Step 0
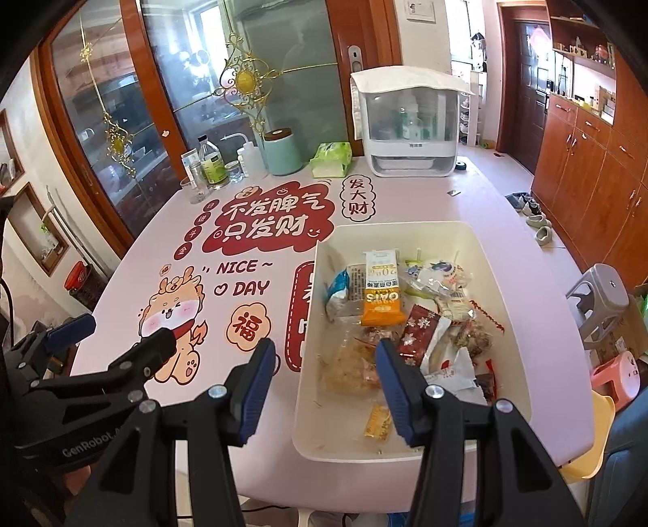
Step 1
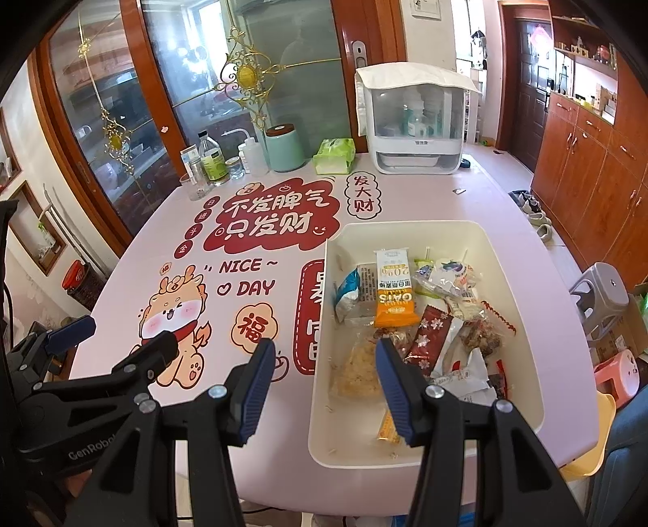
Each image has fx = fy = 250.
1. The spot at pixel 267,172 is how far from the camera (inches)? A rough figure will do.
About 29 inches.
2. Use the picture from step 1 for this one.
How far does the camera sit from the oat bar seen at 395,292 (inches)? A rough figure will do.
Approximately 11 inches.
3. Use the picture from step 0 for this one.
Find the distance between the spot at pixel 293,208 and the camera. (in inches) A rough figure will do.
The depth is 23 inches.
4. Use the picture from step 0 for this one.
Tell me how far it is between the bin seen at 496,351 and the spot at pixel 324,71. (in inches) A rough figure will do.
Approximately 32 inches.
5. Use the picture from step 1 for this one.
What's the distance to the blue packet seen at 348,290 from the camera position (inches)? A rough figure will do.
Looks like 13 inches.
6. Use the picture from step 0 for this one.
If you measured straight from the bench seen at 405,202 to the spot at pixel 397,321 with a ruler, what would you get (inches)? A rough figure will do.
Approximately 14 inches.
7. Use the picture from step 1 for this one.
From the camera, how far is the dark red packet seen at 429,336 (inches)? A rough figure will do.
Close to 10 inches.
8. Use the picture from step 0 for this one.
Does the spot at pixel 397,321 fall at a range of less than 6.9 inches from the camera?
no
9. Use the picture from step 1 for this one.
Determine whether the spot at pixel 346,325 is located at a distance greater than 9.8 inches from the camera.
yes
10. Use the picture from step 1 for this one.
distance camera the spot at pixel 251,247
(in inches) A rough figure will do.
Somewhere near 20 inches.
